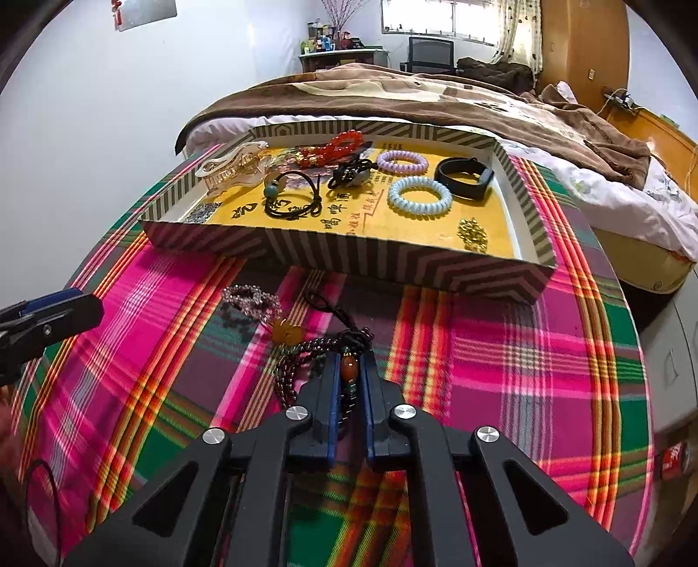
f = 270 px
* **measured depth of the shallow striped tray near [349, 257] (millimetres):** 153
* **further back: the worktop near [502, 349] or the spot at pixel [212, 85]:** spot at pixel [212, 85]
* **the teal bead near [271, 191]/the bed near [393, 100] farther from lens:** bed
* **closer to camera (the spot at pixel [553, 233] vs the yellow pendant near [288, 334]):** yellow pendant near [288, 334]
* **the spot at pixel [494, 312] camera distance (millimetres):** 142
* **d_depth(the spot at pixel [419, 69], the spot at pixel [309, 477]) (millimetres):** 1677
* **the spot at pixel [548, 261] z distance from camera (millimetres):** 126
